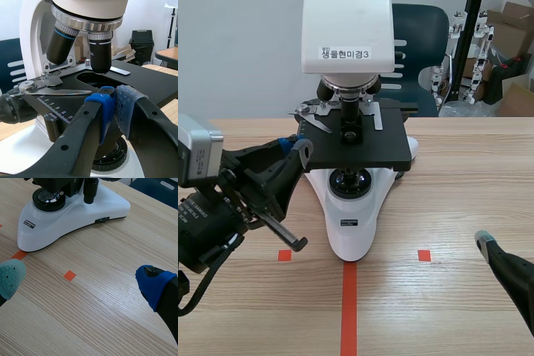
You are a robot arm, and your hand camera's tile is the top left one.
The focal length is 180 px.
How wide is the objective lens at 100,51 from the gripper's point of view, in m?
about 0.020 meters

The objective lens at 100,51: how long, in m?
about 0.040 meters

please estimate depth for the stage at 157,86
Give it in m.
about 0.182 meters

How far off is the objective lens at 100,51 from whoever took this picture, in m?
about 0.171 meters

